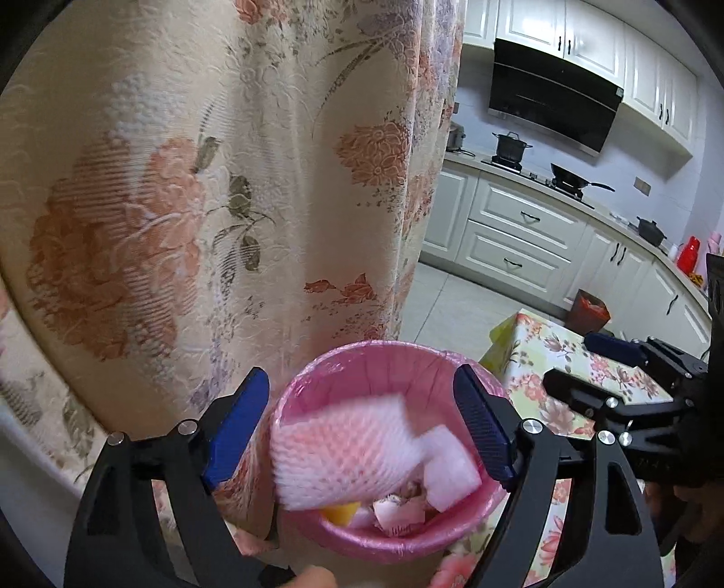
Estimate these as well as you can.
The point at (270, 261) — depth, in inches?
8.3
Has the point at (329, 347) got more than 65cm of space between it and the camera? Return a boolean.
false
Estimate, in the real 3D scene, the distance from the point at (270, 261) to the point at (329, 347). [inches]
7.0
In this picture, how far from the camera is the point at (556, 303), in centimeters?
152.4
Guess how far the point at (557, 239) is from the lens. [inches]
53.4
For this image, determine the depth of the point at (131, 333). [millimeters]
85
